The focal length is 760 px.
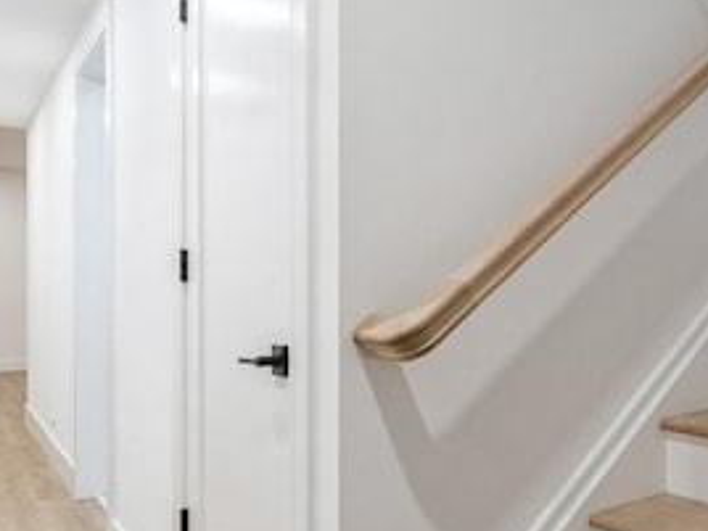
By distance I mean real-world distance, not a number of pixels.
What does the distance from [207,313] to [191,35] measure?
0.77 meters

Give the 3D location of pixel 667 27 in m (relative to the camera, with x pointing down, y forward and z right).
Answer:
(-0.57, 1.78, 0.76)

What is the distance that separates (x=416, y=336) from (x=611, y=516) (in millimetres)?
685

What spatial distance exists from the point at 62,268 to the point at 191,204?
273cm

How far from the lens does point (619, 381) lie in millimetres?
1627

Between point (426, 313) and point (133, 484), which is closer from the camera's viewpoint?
point (426, 313)

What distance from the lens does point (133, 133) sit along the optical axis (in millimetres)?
2869

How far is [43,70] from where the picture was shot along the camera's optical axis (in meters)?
4.76

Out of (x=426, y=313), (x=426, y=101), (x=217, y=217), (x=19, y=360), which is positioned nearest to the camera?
(x=426, y=313)

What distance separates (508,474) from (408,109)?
0.73m

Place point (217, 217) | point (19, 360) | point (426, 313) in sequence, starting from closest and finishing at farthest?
point (426, 313), point (217, 217), point (19, 360)

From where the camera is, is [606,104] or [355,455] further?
[606,104]

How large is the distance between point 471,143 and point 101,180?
2.90 meters

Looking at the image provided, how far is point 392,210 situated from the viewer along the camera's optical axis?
4.48 feet

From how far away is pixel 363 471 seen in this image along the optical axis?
1313 millimetres

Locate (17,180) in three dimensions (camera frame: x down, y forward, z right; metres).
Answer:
(-0.92, 9.43, -3.76)

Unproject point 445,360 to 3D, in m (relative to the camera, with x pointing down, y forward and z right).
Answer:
(0.18, 1.40, 0.18)

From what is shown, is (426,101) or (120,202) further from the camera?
(120,202)

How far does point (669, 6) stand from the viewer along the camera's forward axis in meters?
1.79

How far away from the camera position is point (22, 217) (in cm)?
940

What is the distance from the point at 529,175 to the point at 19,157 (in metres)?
8.19

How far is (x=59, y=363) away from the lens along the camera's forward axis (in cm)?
458

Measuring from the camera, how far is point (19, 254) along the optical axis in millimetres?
9346
